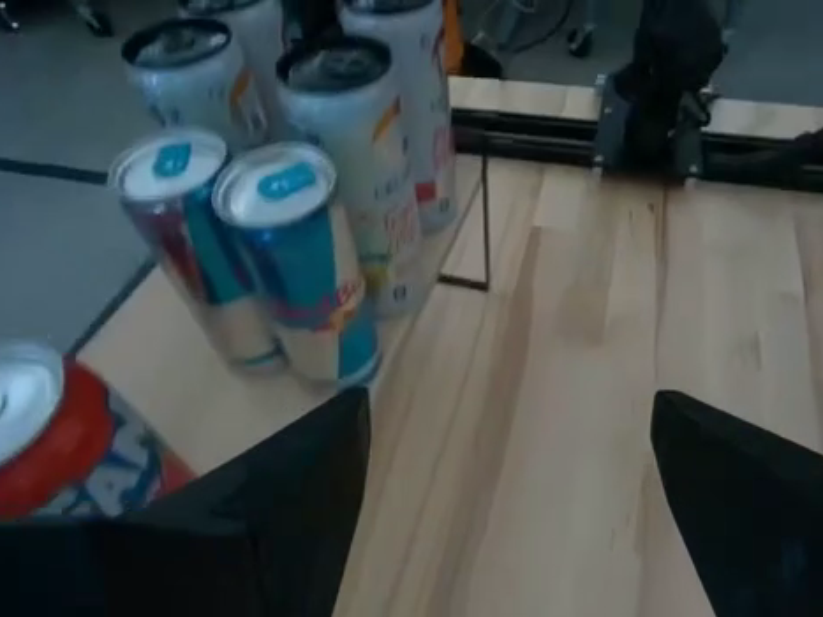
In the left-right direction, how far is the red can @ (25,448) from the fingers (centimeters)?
15.3 left

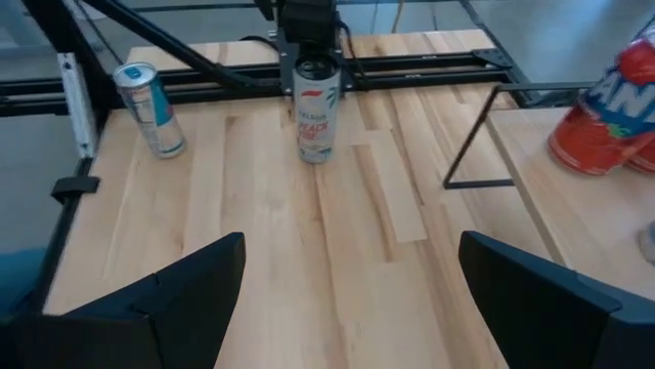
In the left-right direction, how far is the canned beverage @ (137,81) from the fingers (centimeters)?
24.1 left

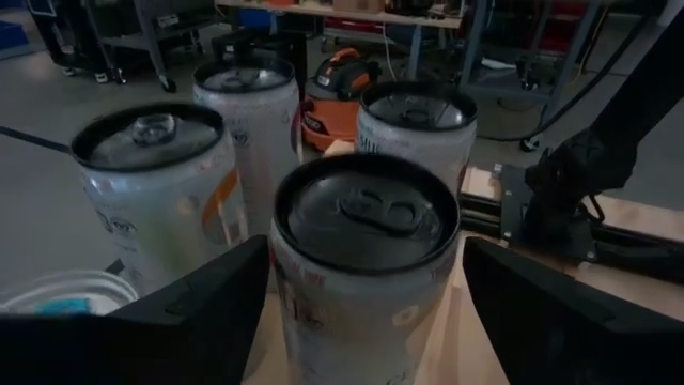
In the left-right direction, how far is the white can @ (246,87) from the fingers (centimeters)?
6.1 left

